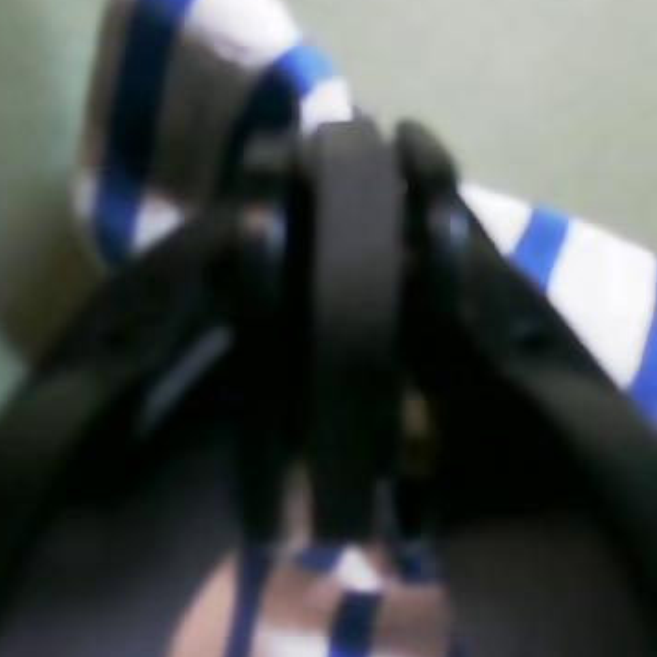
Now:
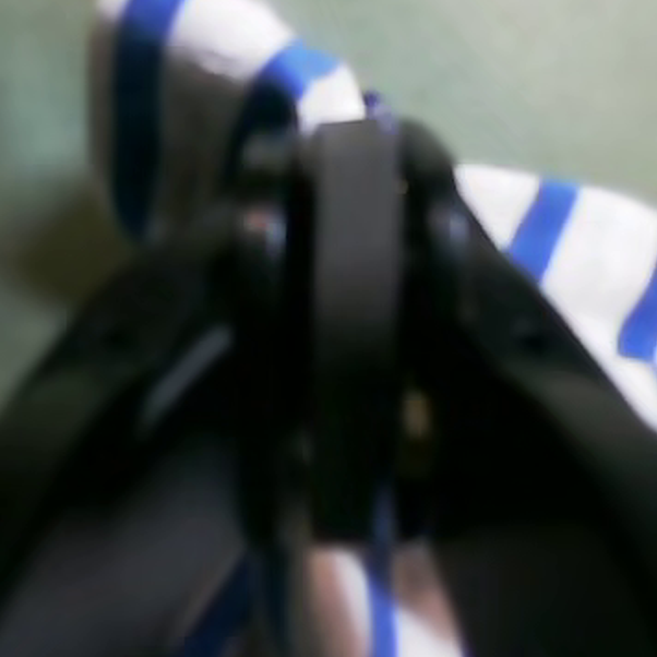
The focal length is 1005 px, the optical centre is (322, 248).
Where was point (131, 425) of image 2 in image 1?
on the gripper
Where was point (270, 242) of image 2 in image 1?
on the gripper
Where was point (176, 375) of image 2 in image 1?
on the gripper
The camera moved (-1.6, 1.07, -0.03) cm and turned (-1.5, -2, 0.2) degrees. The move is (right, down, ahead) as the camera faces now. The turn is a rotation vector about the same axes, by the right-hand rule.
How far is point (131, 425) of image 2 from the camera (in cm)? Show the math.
Match in image 1: it moves with the camera, so can't triangulate
Estimated depth ≈ 7.5 cm
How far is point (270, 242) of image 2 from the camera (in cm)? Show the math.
Match in image 1: it moves with the camera, so can't triangulate
Estimated depth ≈ 9.9 cm
